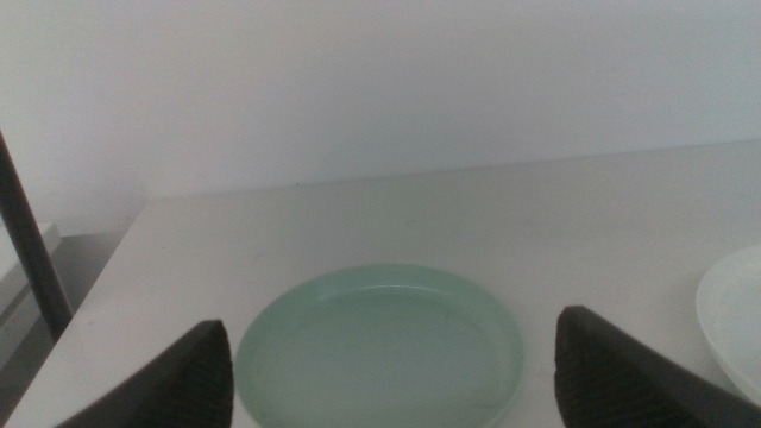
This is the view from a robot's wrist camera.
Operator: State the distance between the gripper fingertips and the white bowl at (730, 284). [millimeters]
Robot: 395 mm.
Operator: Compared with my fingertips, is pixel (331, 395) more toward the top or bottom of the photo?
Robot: Bottom.
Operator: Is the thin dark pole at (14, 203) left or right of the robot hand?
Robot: Left.
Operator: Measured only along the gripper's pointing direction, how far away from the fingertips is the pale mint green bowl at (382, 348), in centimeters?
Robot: 21.3 cm.
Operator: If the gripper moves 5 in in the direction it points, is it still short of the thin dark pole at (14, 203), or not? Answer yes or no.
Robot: Yes.
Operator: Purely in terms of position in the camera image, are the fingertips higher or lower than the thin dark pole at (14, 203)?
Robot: Lower.
